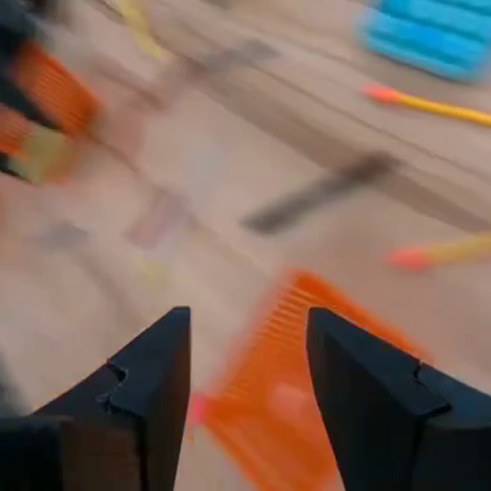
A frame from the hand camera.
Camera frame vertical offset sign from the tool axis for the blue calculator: up
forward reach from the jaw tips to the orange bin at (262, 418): 21.7 centimetres
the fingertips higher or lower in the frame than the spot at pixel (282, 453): higher
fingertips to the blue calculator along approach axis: 28.0 centimetres
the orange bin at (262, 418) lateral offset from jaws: right 3.5 centimetres
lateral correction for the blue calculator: right 17.3 centimetres
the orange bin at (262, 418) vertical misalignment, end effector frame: down 22.1 centimetres
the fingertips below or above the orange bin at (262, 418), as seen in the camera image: above
